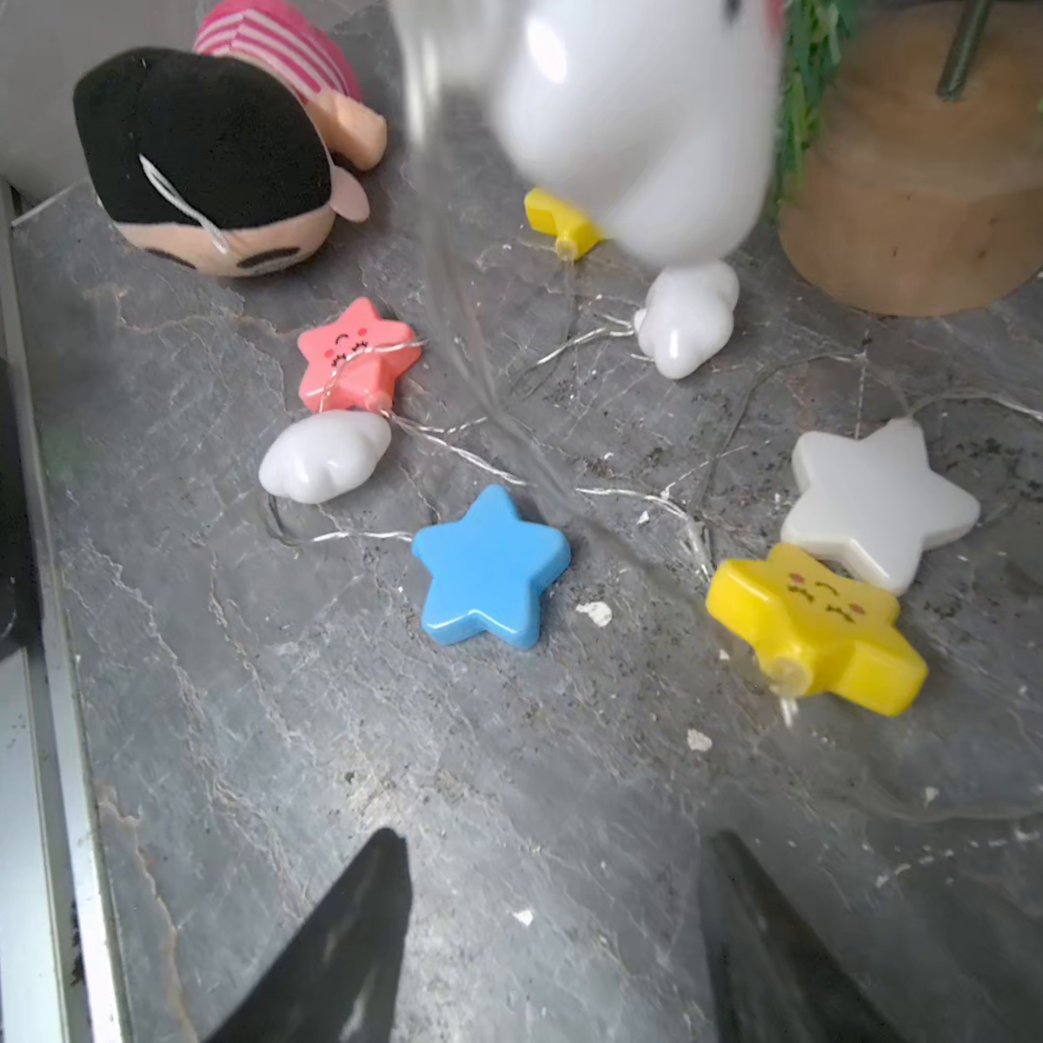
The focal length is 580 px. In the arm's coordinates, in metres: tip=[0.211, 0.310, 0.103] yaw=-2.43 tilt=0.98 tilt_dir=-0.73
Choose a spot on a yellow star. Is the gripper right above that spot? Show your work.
Yellow star: at (814, 621)
Going straight down, the gripper lands at: (620, 860)
Offset right in the picture ≈ 0.059 m
Offset up in the picture ≈ 0.055 m
Picture right, in the arm's axes = (cos(yaw), sin(yaw)) = (cos(-2.43), sin(-2.43)) = (-0.757, -0.653)
Picture up, in the arm's axes = (-sin(yaw), cos(yaw)) = (0.653, -0.757)
Move = offset right × picture right + offset up × picture up = 0.059 × (-0.757, -0.653) + 0.055 × (0.653, -0.757) = (-0.009, -0.080) m
New position = tip + move = (0.211, 0.310) + (-0.009, -0.080) = (0.202, 0.230) m
Length of the move = √((-0.009)² + (-0.080)²) = 0.081 m
Lined up (within 0.02 m)? 0.081 ≥ 0.02, so no
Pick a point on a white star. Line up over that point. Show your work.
White star: at (873, 512)
Going straight down, the gripper lands at: (620, 860)
Offset right in the picture ≈ 0.087 m
Offset up in the picture ≈ 0.092 m
Picture right, in the arm's axes = (cos(yaw), sin(yaw)) = (cos(-2.43), sin(-2.43)) = (-0.757, -0.653)
Picture up, in the arm's axes = (-sin(yaw), cos(yaw)) = (0.653, -0.757)
Move = offset right × picture right + offset up × picture up = 0.087 × (-0.757, -0.653) + 0.092 × (0.653, -0.757) = (-0.006, -0.126) m
New position = tip + move = (0.211, 0.310) + (-0.006, -0.126) = (0.205, 0.184) m
Length of the move = √((-0.006)² + (-0.126)²) = 0.126 m
Lined up already (within 0.02 m)? 0.126 ≥ 0.02, so no
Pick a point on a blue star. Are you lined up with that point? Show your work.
Blue star: at (490, 555)
Going straight down, the gripper lands at: (620, 860)
Offset right in the picture ≈ -0.041 m
Offset up in the picture ≈ 0.088 m
Picture right, in the arm's axes = (cos(yaw), sin(yaw)) = (cos(-2.43), sin(-2.43)) = (-0.757, -0.653)
Picture up, in the arm's axes = (-sin(yaw), cos(yaw)) = (0.653, -0.757)
Move = offset right × picture right + offset up × picture up = -0.041 × (-0.757, -0.653) + 0.088 × (0.653, -0.757) = (0.089, -0.040) m
New position = tip + move = (0.211, 0.310) + (0.089, -0.040) = (0.300, 0.270) m
Length of the move = √(0.089² + (-0.040)²) = 0.098 m
Lined up (within 0.02 m)? 0.098 ≥ 0.02, so no
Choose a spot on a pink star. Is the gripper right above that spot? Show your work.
Pink star: at (362, 349)
Going straight down, the gripper lands at: (620, 860)
Offset right in the picture ≈ -0.107 m
Offset up in the picture ≈ 0.188 m
Picture right, in the arm's axes = (cos(yaw), sin(yaw)) = (cos(-2.43), sin(-2.43)) = (-0.757, -0.653)
Picture up, in the arm's axes = (-sin(yaw), cos(yaw)) = (0.653, -0.757)
Move = offset right × picture right + offset up × picture up = -0.107 × (-0.757, -0.653) + 0.188 × (0.653, -0.757) = (0.204, -0.072) m
New position = tip + move = (0.211, 0.310) + (0.204, -0.072) = (0.415, 0.238) m
Length of the move = √(0.204² + (-0.072)²) = 0.216 m
Lined up (within 0.02 m)? 0.216 ≥ 0.02, so no
